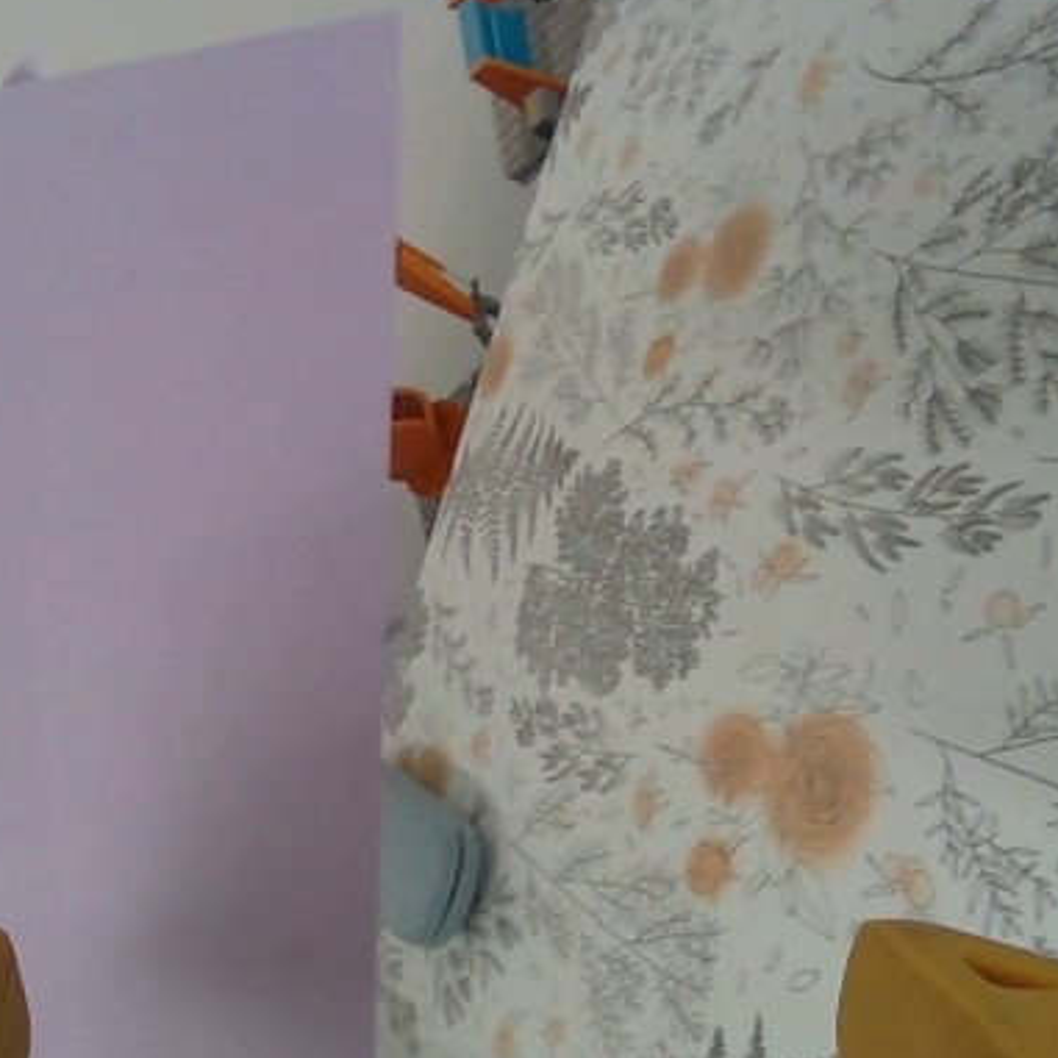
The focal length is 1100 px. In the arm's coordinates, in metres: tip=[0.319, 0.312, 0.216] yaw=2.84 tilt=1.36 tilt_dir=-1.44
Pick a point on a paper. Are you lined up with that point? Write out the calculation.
Paper: pixel (70, 323)
Spot straight below the gripper: right of the picture
Error right in the picture ≈ 0.004 m
Error up in the picture ≈ 0.058 m
Picture right, in the arm's axes = (cos(yaw), sin(yaw)) = (cos(2.84), sin(2.84)) = (-0.955, 0.297)
Picture up, in the arm's axes = (-sin(yaw), cos(yaw)) = (-0.297, -0.955)
Move = error right · picture right + error up · picture up = 0.004 · (-0.955, 0.297) + 0.058 · (-0.297, -0.955) = (-0.021, -0.054) m
Goal = tip + move = (0.319, 0.312) + (-0.021, -0.054) = (0.298, 0.258) m
Distance to move = √((-0.021)² + (-0.054)²) = 0.058 m
Lined up (within 0.02 m)? 0.058 ≥ 0.02, so no
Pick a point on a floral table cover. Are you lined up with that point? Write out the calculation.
Floral table cover: pixel (865, 581)
Spot straight below the gripper: right of the picture
Error right in the picture ≈ -0.097 m
Error up in the picture ≈ 0.170 m
Picture right, in the arm's axes = (cos(yaw), sin(yaw)) = (cos(2.84), sin(2.84)) = (-0.955, 0.297)
Picture up, in the arm's axes = (-sin(yaw), cos(yaw)) = (-0.297, -0.955)
Move = error right · picture right + error up · picture up = -0.097 · (-0.955, 0.297) + 0.170 · (-0.297, -0.955) = (0.042, -0.191) m
Goal = tip + move = (0.319, 0.312) + (0.042, -0.191) = (0.361, 0.121) m
Distance to move = √(0.042² + (-0.191)²) = 0.196 m
Lined up (within 0.02 m)? 0.196 ≥ 0.02, so no
